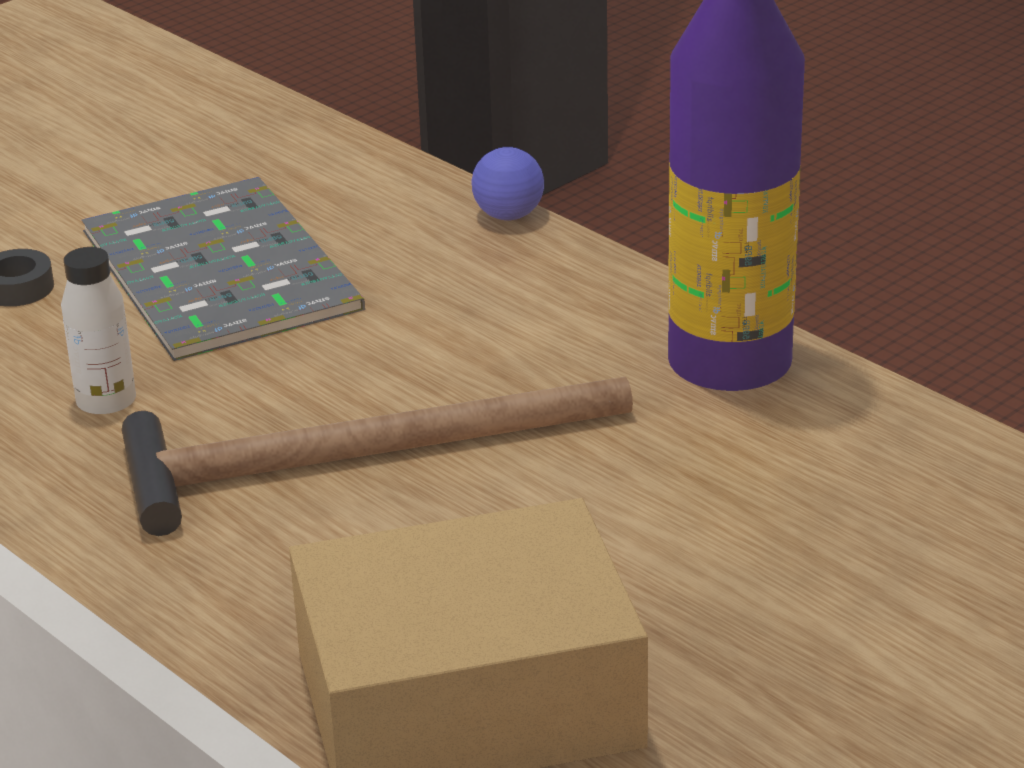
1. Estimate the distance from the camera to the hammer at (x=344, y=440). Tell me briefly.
1.57 metres, roughly.
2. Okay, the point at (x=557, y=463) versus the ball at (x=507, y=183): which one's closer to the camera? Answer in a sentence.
It looks like the point at (x=557, y=463) is nearer.
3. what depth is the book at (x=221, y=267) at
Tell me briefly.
Approximately 1.79 metres.
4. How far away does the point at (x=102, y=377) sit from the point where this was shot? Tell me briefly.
1.63 metres or so.
